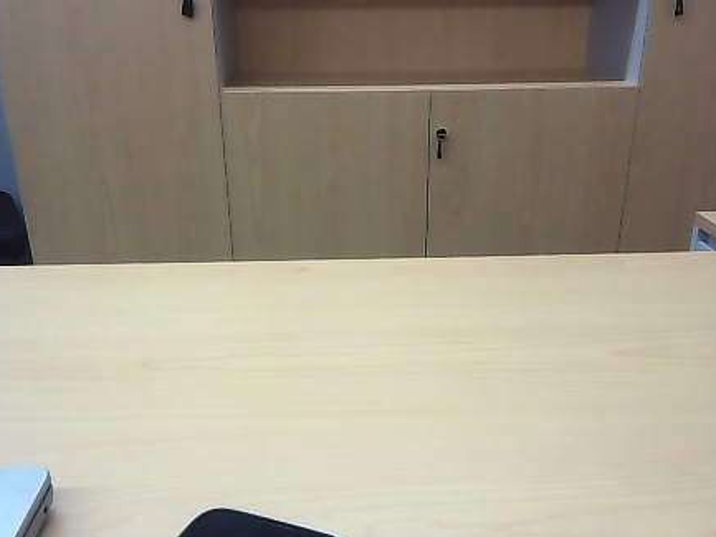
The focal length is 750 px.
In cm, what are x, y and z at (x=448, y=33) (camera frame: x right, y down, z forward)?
(26.8, -69.0, 226.9)

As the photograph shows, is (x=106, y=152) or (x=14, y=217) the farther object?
(x=14, y=217)

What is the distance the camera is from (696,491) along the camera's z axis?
1.298ft

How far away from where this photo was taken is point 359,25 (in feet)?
7.370

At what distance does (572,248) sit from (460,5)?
0.791 meters

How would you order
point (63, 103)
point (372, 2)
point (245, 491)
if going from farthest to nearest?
point (372, 2), point (63, 103), point (245, 491)

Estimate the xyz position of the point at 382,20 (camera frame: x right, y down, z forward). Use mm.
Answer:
(73, -720, 2245)

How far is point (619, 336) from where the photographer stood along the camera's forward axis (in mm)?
579

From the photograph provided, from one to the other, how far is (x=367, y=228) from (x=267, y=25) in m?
0.704

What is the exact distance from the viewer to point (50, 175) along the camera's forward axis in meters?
1.905

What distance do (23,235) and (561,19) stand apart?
1639mm

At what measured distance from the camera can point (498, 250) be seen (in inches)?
79.83

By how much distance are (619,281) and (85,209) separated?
156.5cm

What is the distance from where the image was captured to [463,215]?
6.529 ft

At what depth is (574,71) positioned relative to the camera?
2.321 metres

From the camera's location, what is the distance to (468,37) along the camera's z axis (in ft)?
7.466

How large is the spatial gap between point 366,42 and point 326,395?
1922 millimetres

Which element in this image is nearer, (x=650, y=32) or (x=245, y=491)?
(x=245, y=491)

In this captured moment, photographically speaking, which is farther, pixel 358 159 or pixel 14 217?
pixel 14 217

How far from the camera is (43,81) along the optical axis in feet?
5.987

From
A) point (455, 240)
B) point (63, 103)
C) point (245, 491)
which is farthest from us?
point (455, 240)

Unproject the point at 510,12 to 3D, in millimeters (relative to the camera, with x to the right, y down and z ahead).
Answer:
(446, -748, 2259)

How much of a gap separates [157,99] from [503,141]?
2.817 feet
